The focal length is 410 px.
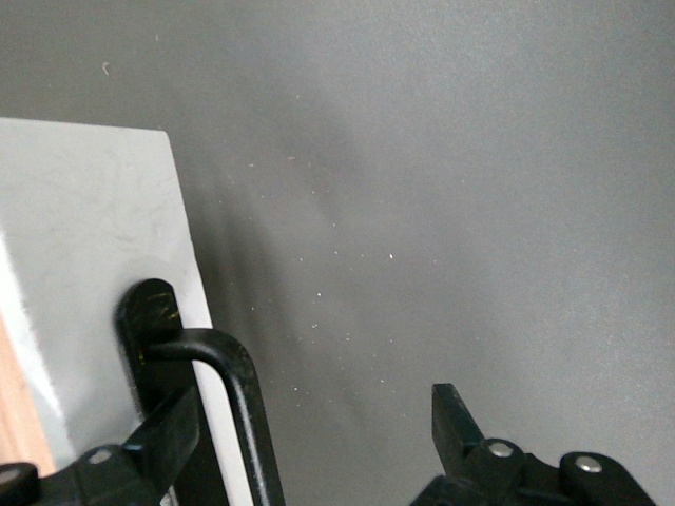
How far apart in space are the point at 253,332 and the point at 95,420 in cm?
18.5

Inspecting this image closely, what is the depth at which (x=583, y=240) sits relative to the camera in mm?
255

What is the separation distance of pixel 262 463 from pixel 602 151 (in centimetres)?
24.8

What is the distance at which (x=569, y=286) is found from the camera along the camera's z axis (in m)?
0.263

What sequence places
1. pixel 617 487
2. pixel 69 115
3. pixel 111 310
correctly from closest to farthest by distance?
pixel 617 487 < pixel 111 310 < pixel 69 115

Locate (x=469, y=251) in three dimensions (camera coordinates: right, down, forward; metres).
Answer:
(0.085, -0.004, 0.270)

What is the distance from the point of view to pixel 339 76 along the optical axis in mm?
259

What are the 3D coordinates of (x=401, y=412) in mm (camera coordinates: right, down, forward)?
(46, 118, 309)

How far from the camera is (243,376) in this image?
5.71 inches

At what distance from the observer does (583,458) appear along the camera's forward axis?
0.322ft

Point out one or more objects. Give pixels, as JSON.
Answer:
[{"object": "glossy black wire handle", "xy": [237, 390]}]

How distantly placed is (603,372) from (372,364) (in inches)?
6.14

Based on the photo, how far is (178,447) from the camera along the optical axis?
135 millimetres

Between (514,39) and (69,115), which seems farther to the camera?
(69,115)

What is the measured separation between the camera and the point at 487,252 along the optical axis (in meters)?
0.268

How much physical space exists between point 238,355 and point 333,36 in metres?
0.207

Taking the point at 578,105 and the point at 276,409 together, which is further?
the point at 276,409

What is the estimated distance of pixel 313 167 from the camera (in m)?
0.277
